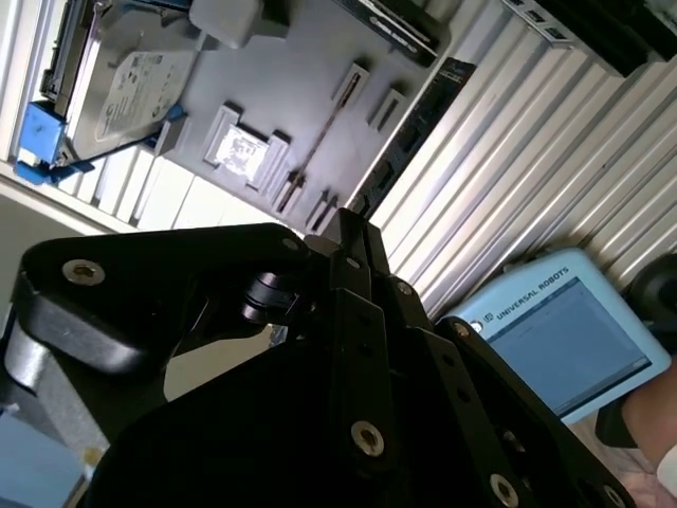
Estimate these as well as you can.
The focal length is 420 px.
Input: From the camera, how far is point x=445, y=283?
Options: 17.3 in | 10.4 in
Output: 17.3 in
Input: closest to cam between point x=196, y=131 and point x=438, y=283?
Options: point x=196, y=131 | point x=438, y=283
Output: point x=196, y=131
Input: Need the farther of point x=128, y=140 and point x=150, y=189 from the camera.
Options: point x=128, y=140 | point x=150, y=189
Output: point x=150, y=189
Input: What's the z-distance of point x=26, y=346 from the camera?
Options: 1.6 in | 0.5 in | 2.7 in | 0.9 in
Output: 2.7 in
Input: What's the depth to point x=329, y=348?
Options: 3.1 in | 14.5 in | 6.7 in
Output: 3.1 in
